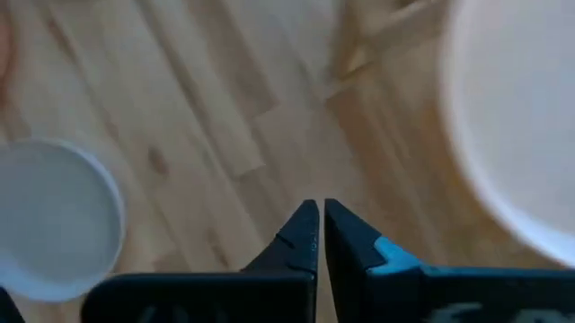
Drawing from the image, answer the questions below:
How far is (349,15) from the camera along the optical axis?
30.3cm

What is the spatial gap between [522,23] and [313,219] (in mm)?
343

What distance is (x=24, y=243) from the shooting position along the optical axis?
1.136ft

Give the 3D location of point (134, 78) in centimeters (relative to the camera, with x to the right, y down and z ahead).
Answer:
(-17.7, -9.4, 32.3)

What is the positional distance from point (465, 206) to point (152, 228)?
0.353 meters

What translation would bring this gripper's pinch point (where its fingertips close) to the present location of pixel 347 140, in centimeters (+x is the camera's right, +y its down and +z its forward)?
(4.8, -4.2, 20.6)

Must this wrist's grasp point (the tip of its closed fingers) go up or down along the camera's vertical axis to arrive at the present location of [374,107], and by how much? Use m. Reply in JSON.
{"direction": "up", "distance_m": 0.077}

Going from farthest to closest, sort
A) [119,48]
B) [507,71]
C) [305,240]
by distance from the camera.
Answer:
[119,48] → [507,71] → [305,240]

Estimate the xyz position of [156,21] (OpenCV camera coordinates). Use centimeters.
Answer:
(-14.9, -15.5, 31.6)

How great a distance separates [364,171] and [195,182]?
18.9 centimetres

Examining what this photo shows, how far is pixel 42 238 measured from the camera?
1.131 ft

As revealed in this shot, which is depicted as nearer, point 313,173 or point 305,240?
point 305,240

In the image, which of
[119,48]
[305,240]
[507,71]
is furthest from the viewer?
[119,48]

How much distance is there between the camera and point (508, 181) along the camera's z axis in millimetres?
307

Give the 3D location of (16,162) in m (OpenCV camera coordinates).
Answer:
(-0.325, 0.001, 0.339)

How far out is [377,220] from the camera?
12.64 inches

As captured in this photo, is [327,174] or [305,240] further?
[327,174]

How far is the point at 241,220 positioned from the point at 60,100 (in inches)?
9.81

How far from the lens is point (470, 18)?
294 mm

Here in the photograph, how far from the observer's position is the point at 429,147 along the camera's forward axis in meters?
0.310

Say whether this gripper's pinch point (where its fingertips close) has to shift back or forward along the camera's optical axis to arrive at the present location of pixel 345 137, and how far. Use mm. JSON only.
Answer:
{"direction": "forward", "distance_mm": 206}

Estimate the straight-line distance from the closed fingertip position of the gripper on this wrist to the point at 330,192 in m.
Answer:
0.215

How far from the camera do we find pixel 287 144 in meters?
0.320

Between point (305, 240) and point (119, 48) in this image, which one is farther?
point (119, 48)

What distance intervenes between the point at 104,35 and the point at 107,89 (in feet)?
0.194

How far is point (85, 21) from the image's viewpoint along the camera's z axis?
0.320m

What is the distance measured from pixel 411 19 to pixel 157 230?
14.25 inches
